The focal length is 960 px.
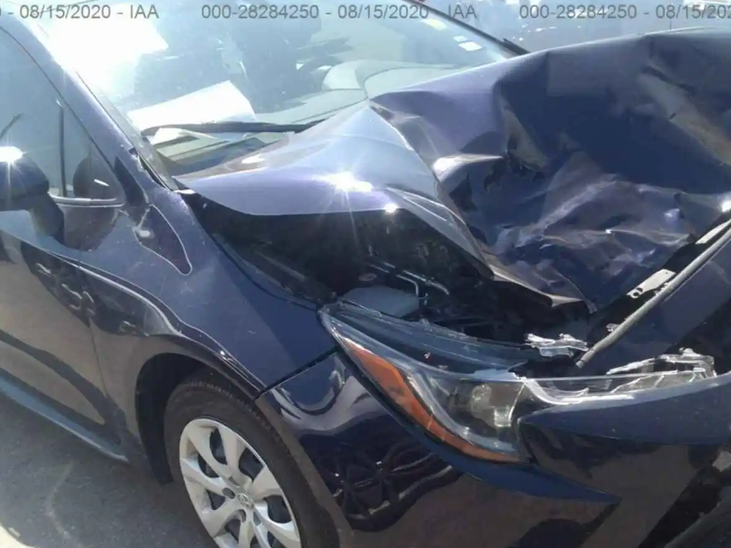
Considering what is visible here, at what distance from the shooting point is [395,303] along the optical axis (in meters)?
2.30

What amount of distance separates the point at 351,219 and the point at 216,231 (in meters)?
0.40

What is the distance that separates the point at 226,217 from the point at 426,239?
53cm

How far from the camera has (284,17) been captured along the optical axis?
3.51 meters

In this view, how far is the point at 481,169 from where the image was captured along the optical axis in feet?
8.46

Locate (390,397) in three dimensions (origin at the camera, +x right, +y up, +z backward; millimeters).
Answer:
(56, -272, -2097)

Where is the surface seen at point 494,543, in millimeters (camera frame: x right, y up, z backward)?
(279, -583, -2048)

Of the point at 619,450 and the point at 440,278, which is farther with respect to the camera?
the point at 440,278

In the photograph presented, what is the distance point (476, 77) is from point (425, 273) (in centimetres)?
73

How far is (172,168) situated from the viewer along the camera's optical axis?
273 centimetres

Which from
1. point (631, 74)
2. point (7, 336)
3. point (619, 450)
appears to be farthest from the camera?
point (7, 336)

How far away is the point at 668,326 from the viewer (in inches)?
85.1

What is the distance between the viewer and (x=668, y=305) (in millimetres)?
2193

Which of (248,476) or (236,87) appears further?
(236,87)

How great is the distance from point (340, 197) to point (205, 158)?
0.66 metres

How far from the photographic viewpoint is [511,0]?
5.50 metres

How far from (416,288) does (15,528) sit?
73.5 inches

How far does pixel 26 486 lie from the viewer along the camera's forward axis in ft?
11.6

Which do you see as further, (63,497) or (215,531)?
(63,497)

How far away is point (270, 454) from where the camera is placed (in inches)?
92.2

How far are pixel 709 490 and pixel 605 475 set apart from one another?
273 millimetres

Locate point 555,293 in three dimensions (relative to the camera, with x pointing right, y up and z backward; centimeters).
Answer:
(44, -5, -226)

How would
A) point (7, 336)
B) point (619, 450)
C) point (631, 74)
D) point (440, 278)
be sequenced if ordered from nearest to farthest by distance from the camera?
point (619, 450) < point (440, 278) < point (631, 74) < point (7, 336)
